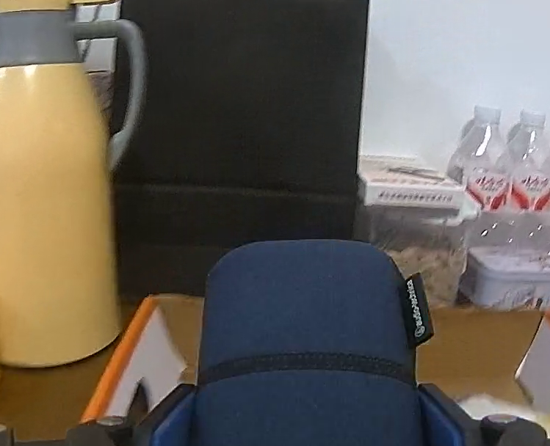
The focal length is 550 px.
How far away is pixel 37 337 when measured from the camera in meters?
0.421

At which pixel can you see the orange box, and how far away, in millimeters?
[125,350], 333 millimeters

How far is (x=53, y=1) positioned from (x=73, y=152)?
0.126m

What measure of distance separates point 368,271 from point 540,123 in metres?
0.550

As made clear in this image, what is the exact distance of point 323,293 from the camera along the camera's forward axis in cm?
15.5

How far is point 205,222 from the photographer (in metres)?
0.558

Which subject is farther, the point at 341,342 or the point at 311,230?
the point at 311,230

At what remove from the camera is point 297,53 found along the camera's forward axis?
0.514 m

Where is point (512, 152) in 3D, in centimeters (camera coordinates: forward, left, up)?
(62.9, -29.1, 9.0)

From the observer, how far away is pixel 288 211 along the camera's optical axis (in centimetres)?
55.1

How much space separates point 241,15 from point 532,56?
0.368 metres

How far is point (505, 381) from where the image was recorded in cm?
43.3

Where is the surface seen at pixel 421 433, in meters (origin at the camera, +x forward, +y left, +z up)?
(0.124, -0.035, -0.051)

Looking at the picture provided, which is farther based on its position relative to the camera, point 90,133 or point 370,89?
point 370,89

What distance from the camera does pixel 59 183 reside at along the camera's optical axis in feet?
1.347

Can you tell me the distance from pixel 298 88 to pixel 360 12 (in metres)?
0.097

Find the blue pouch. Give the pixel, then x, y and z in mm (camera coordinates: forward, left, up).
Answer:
[309,394], at (127, -8, -41)

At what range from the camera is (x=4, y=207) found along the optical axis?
0.395 meters

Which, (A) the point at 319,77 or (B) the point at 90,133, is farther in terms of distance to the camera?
(A) the point at 319,77

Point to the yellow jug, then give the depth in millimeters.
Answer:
(37, 210), 405 millimeters
